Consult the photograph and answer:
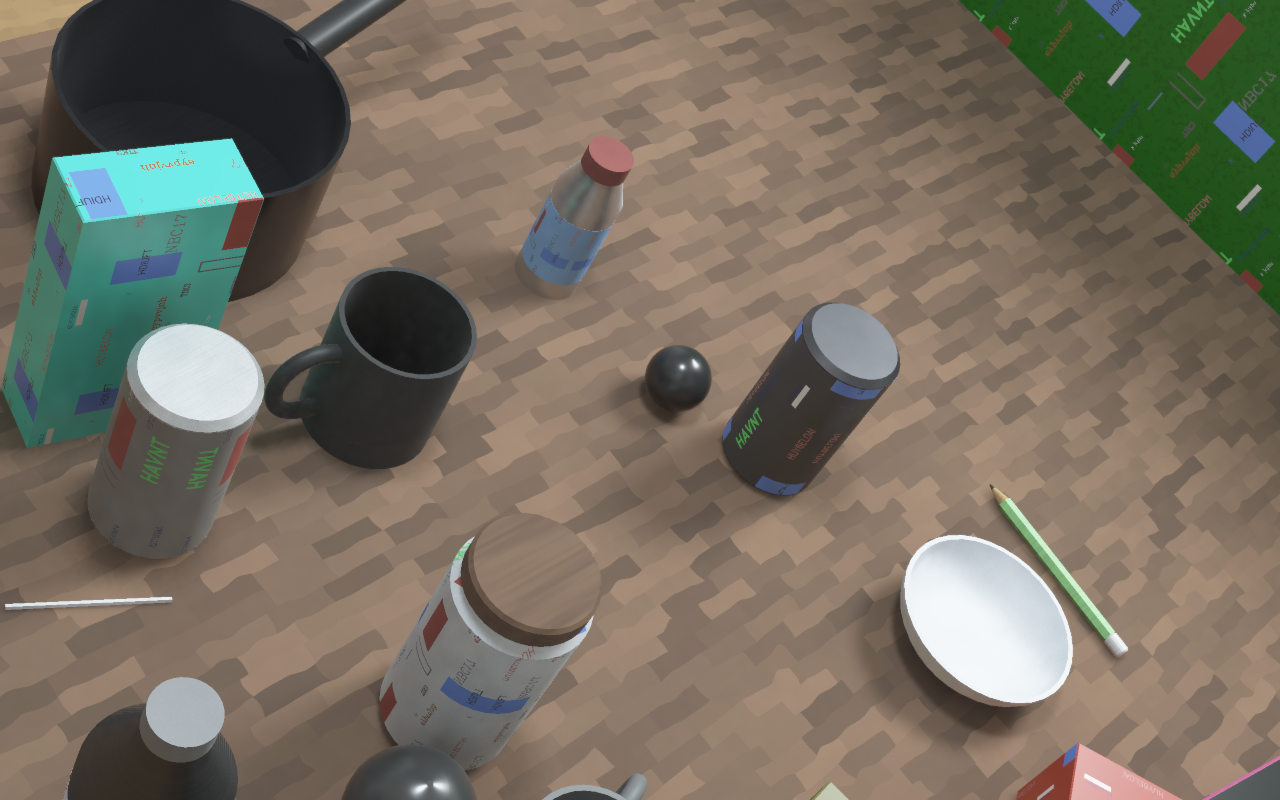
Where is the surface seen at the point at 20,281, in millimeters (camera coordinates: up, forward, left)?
(67, 998, 349)

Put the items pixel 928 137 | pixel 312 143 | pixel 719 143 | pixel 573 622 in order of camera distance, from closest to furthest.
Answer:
1. pixel 573 622
2. pixel 312 143
3. pixel 719 143
4. pixel 928 137

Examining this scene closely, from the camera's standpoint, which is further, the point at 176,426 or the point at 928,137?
the point at 928,137

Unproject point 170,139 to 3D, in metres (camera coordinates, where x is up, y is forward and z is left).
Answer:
(0.162, 1.103, 0.293)

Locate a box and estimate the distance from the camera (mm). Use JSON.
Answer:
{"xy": [121, 273], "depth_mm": 852}

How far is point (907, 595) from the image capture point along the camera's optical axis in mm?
1076

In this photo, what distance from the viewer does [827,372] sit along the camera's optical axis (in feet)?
3.416

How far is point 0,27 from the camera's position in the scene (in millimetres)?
2121

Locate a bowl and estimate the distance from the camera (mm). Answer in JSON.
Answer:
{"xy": [985, 622], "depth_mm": 1129}

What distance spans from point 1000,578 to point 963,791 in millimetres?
156

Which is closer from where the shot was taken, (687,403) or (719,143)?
(687,403)

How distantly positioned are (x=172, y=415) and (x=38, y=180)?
0.858 ft

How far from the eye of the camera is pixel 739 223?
127.9cm

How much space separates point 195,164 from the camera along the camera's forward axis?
85.5 centimetres

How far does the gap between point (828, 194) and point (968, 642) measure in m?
0.389

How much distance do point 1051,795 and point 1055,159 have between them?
65.7 cm

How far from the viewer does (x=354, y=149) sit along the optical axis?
3.833 feet

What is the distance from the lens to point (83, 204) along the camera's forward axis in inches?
31.98

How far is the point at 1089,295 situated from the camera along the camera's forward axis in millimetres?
1396
